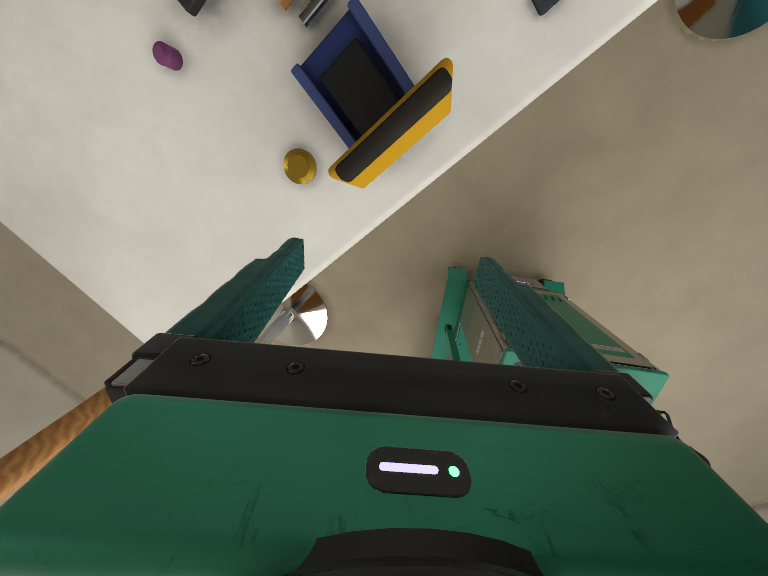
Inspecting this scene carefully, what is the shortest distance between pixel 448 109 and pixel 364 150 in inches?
5.91

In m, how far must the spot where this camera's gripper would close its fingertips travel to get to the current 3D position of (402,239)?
1.219

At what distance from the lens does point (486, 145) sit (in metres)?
1.209

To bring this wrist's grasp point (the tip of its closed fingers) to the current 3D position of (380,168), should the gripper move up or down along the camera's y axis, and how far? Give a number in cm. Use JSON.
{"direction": "up", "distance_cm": 14.5}

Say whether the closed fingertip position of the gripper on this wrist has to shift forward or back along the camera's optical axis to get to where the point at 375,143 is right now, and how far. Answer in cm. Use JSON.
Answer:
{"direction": "forward", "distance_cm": 6.9}

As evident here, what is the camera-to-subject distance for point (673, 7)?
0.983 meters

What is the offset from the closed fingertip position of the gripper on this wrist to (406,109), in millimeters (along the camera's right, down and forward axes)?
(16, -150, 55)

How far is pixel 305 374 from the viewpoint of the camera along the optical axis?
70 millimetres

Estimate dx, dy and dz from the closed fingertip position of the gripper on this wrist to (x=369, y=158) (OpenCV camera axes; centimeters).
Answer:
(-2.0, -11.4, 7.8)

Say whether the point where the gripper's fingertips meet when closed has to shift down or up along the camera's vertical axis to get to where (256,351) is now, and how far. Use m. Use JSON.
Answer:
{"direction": "down", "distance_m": 0.036}

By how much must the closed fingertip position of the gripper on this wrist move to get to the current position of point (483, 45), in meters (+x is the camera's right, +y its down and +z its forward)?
(0.135, -0.323, 0.184)

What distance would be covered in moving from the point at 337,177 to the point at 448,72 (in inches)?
5.65

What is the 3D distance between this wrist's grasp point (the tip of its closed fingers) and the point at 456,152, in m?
0.328

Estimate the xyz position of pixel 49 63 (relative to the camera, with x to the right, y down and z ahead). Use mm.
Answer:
(-552, -370, 457)

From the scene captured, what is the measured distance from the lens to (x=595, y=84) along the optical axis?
3.583 feet

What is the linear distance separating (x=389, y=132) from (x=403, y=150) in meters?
0.113

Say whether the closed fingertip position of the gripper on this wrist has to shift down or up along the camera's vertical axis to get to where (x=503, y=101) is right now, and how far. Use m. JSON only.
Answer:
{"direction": "up", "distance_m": 0.259}

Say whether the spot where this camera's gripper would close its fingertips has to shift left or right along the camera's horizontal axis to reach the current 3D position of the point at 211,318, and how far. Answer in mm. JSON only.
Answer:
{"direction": "left", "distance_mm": 70}

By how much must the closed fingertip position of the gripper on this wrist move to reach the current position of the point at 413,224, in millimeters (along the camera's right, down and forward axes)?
(140, -295, 1161)

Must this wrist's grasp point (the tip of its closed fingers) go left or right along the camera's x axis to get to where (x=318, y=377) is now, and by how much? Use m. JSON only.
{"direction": "left", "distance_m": 0.022}
